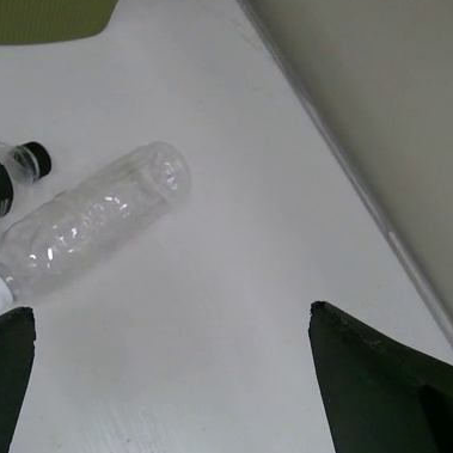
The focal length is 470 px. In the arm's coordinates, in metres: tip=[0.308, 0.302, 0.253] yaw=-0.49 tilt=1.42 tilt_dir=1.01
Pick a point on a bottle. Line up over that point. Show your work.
Bottle: at (84, 224)
Spot straight below the gripper: (51, 434)
Gap right in the image ≈ -0.003 m
Gap up in the image ≈ 0.146 m
Image right, in the arm's axes = (cos(yaw), sin(yaw)) = (cos(-0.49), sin(-0.49)) = (0.882, -0.471)
Image up, in the arm's axes = (-sin(yaw), cos(yaw)) = (0.471, 0.882)
Move = gap right · image right + gap up · image up = -0.003 · (0.882, -0.471) + 0.146 · (0.471, 0.882) = (0.066, 0.130) m
Goal = tip + move = (0.308, 0.302) + (0.066, 0.130) = (0.374, 0.432) m
Distance to move = √(0.066² + 0.130²) = 0.146 m
Already lined up (within 0.02 m)? 0.146 ≥ 0.02, so no
